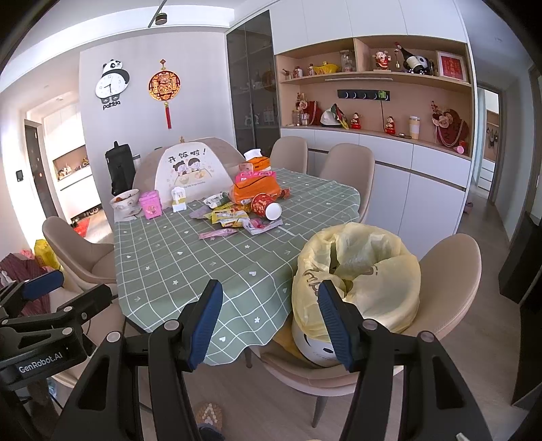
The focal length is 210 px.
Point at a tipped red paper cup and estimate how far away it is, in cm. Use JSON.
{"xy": [266, 205], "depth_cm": 56.1}
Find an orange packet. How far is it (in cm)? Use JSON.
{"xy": [256, 188], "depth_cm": 64.3}
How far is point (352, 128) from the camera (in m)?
1.47
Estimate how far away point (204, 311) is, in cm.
9.4
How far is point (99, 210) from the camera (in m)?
2.90
